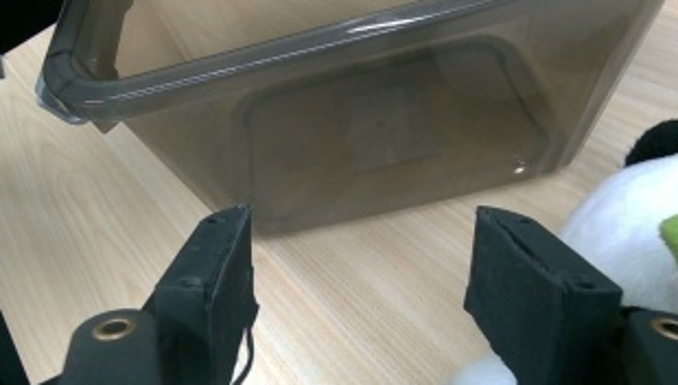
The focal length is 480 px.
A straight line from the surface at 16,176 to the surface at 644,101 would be 40.6 centimetres long.
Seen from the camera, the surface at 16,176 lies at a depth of 33.0 centimetres.
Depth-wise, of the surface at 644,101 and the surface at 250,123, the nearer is the surface at 250,123.
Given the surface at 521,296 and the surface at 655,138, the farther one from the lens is the surface at 655,138.
